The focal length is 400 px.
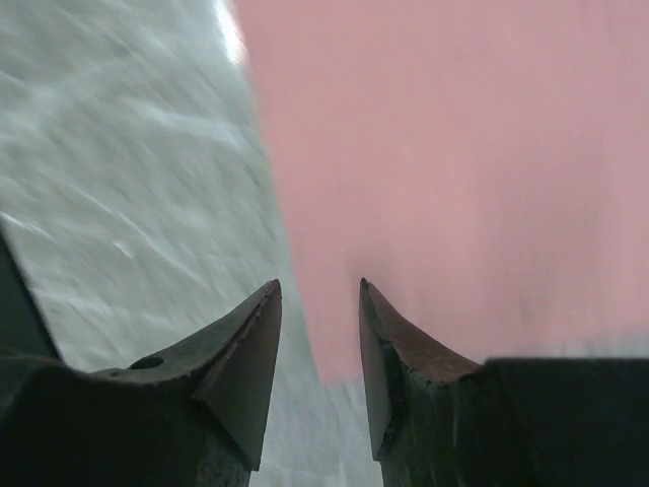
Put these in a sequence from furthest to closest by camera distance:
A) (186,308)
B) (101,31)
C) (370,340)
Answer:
(186,308)
(101,31)
(370,340)

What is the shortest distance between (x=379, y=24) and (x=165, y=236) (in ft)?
0.535

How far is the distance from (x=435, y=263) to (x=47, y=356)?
0.266 m

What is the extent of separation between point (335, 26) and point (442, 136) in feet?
0.243

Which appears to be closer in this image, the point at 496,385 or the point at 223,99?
the point at 496,385

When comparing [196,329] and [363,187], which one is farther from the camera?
[196,329]

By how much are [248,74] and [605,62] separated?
0.556 ft

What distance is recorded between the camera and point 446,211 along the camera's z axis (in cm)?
21.3

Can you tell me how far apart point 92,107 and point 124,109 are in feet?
0.059

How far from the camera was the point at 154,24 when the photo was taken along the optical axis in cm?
19.7

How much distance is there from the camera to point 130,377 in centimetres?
6.3

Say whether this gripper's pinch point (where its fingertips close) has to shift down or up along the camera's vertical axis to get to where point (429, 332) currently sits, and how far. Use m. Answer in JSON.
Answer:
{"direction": "down", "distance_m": 0.035}

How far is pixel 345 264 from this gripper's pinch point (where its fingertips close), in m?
0.080

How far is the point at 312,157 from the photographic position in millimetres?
211

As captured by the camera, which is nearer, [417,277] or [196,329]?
[417,277]

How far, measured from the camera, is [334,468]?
0.280 meters

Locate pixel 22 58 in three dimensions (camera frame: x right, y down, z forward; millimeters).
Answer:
(-164, -97, 209)

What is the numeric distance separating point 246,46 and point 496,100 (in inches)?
4.92

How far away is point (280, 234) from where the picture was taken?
0.227m

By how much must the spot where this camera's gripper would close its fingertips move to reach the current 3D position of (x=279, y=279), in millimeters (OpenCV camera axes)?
(-26, 4, 87)

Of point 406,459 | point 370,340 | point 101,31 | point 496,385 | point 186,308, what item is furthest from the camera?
point 186,308

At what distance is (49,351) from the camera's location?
26.9 cm

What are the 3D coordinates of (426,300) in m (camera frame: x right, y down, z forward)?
(0.054, 0.034, 0.230)

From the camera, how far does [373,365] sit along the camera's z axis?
9.6 centimetres

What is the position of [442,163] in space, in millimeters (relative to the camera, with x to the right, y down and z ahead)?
(57, -40, 205)

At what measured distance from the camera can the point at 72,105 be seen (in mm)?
214

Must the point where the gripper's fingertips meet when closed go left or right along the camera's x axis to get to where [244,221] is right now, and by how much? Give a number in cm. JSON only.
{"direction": "left", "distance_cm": 4.4}
